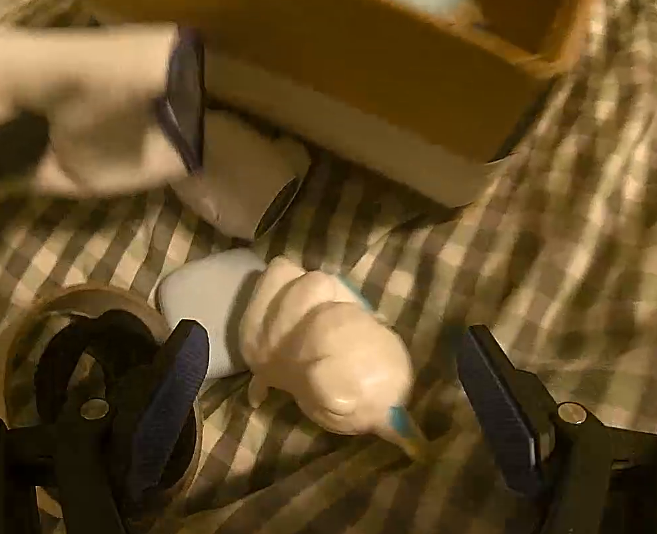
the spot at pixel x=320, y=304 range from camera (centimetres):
11.9
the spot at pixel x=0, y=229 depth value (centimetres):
13.6
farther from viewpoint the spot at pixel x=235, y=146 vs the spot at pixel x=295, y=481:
spot at pixel x=235, y=146
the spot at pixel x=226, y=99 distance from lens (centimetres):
14.8
